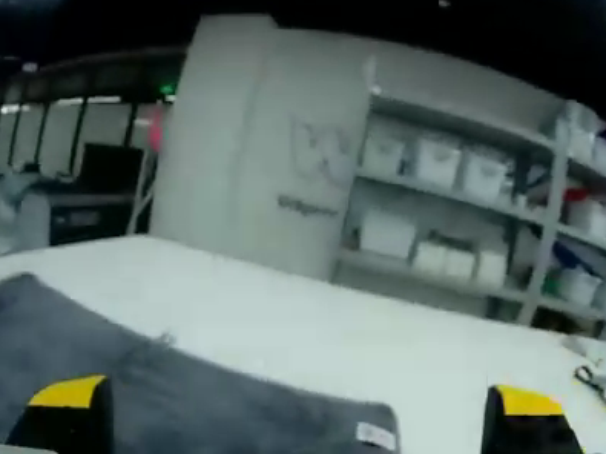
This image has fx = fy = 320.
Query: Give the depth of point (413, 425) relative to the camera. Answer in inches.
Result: 14
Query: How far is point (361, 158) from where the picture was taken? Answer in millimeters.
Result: 2192
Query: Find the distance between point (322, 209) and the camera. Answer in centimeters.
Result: 269
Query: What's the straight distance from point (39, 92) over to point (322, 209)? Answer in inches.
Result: 191
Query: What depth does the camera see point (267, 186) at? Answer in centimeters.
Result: 273
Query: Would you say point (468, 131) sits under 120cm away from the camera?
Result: no
